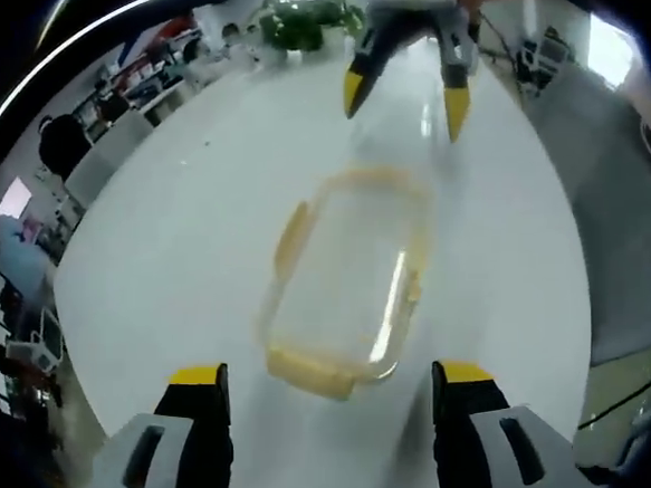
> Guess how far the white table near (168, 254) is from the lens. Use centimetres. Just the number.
24.9
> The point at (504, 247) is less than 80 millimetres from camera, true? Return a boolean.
False
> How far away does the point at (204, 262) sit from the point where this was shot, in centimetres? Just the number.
22.6
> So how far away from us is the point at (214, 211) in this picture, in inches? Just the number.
10.5
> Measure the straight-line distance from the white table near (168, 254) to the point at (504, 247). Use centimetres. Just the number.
36.4
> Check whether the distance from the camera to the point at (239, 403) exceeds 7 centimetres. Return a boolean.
True
